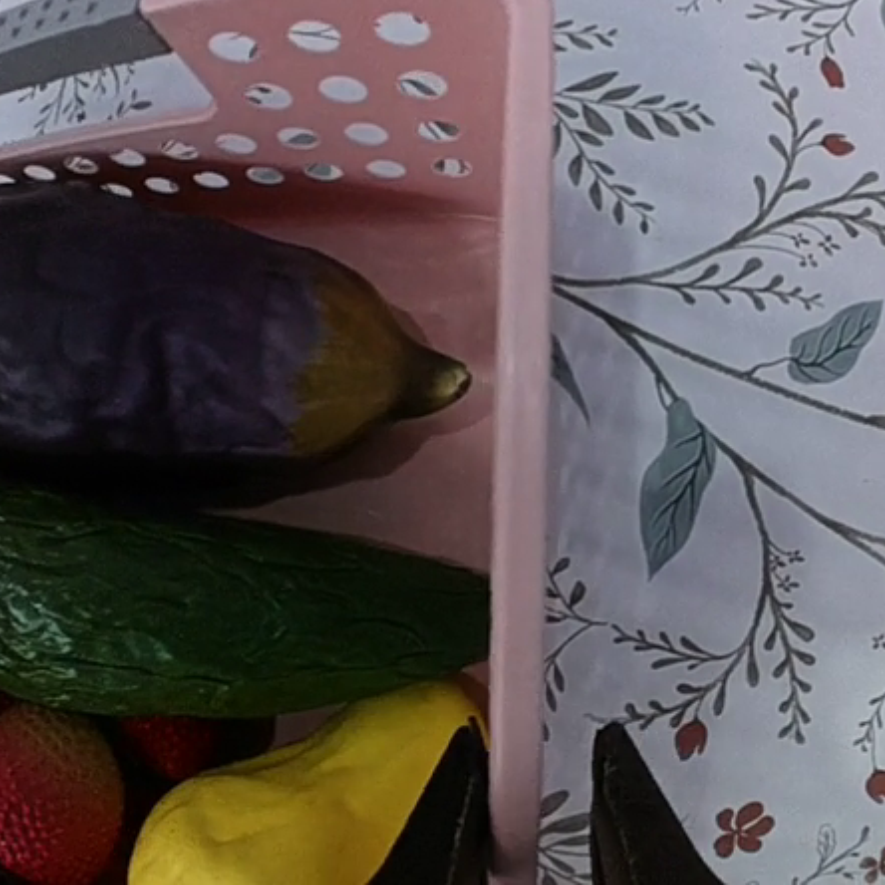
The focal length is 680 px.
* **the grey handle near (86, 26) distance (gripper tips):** 13.0 cm.
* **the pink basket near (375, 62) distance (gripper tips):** 10.9 cm.
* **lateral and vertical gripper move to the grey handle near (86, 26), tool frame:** 6.9 cm left, then 10.6 cm up.
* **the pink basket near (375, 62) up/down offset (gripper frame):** 9.5 cm up.
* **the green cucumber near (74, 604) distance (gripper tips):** 8.0 cm.
